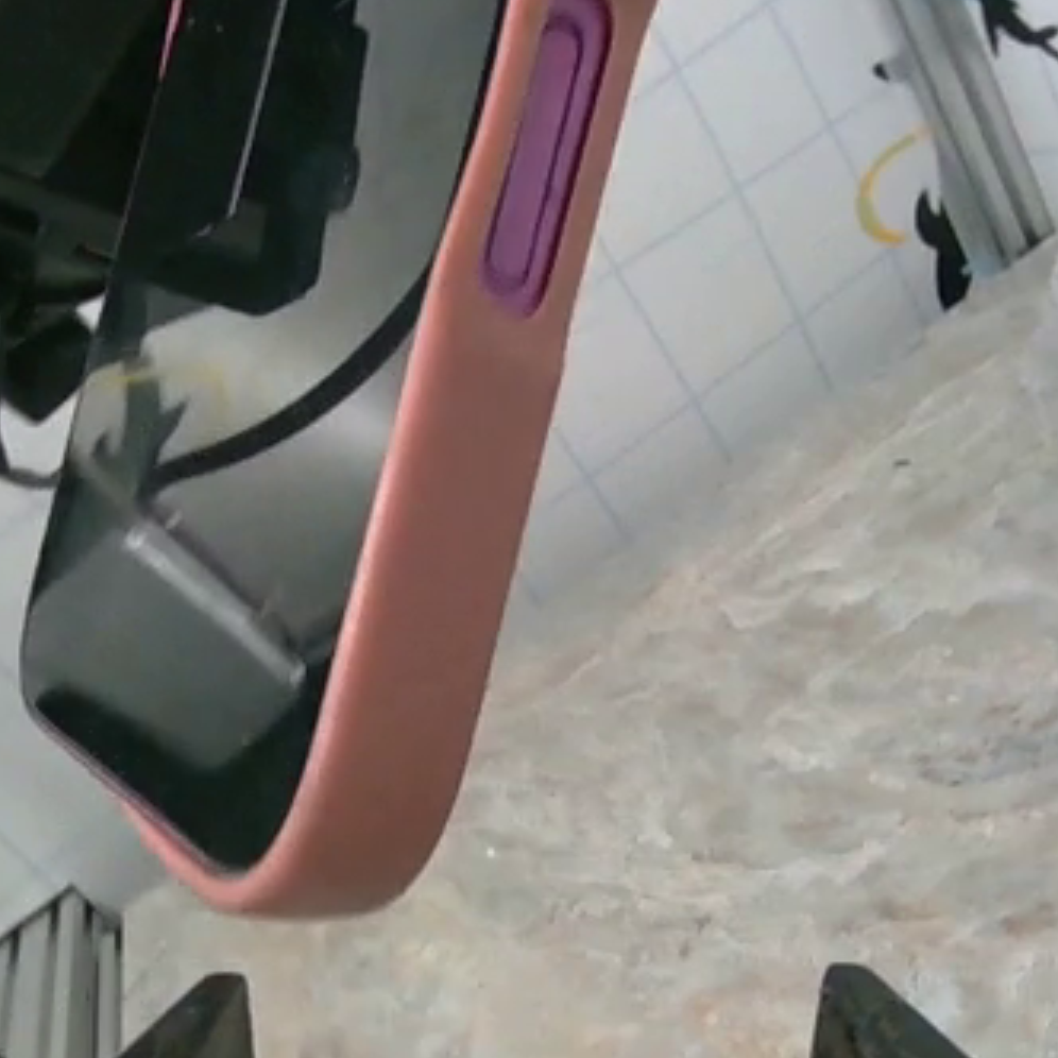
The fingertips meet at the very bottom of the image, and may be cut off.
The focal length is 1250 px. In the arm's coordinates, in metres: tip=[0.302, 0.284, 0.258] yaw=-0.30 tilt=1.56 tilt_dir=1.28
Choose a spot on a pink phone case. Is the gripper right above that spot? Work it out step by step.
Pink phone case: pixel (380, 785)
Where the gripper would land: (536, 1037)
Offset right in the picture: about 0.005 m, ignoring height (the point only appears left of the landing spot because of the viewpoint)
Offset up in the picture: about -0.005 m, ignoring height (the point only appears above the landing spot because of the viewpoint)
Picture right, in the arm's axes = (cos(yaw), sin(yaw)) = (cos(-0.30), sin(-0.30)) = (0.955, -0.296)
Picture up, in the arm's axes = (-sin(yaw), cos(yaw)) = (0.296, 0.955)
Move = offset right * picture right + offset up * picture up = 0.005 * (0.955, -0.296) + (-0.005) * (0.296, 0.955) = (0.003, -0.006) m
New position = tip + move = (0.302, 0.284) + (0.003, -0.006) = (0.305, 0.278) m
Length of the move = sqrt(0.003^2 + (-0.006)^2) = 0.007 m
Lined up (within 0.02 m)? 0.007 < 0.02, so yes
